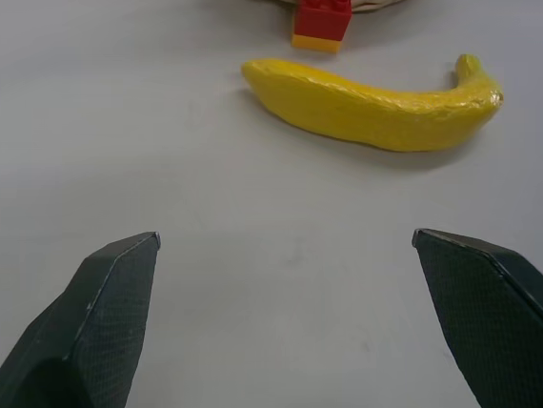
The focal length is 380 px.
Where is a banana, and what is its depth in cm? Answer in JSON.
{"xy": [324, 104], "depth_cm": 19.6}
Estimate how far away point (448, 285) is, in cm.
8.5
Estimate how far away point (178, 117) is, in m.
0.213
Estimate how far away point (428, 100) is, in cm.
18.6
